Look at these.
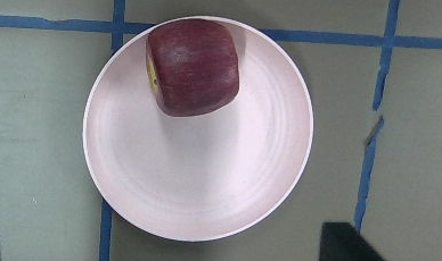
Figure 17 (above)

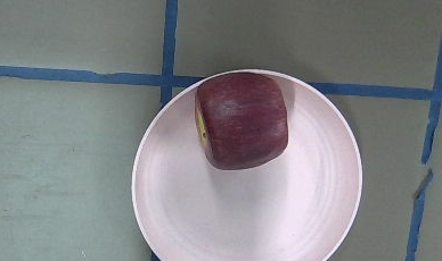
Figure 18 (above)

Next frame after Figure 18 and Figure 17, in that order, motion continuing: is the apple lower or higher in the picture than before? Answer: higher
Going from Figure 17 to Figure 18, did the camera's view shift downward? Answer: no
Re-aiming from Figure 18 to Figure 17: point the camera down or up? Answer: down
